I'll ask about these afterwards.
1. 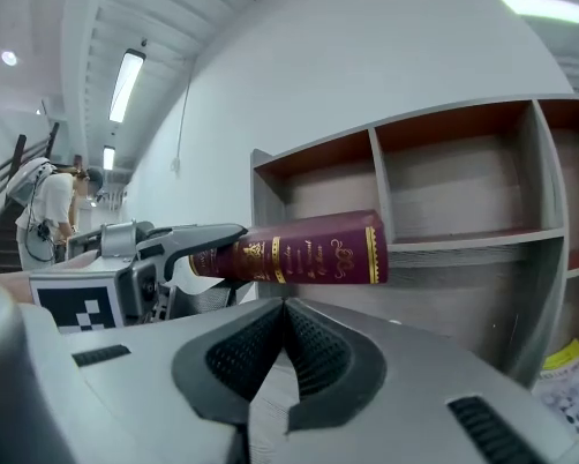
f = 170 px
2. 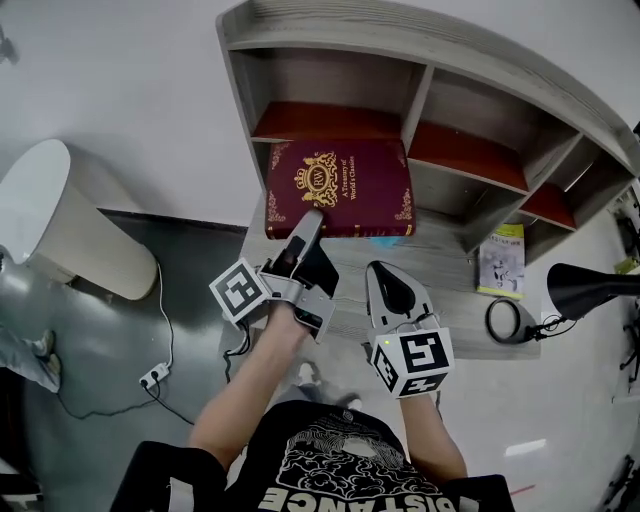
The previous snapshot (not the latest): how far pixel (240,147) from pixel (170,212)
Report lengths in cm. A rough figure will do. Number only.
100
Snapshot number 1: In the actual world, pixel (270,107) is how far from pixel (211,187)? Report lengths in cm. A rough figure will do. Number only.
54
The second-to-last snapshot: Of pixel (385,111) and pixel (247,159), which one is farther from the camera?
pixel (247,159)
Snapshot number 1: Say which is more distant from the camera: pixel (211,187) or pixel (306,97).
pixel (211,187)
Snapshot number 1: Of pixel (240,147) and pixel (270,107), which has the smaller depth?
pixel (270,107)
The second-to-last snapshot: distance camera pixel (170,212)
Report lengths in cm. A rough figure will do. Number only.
133
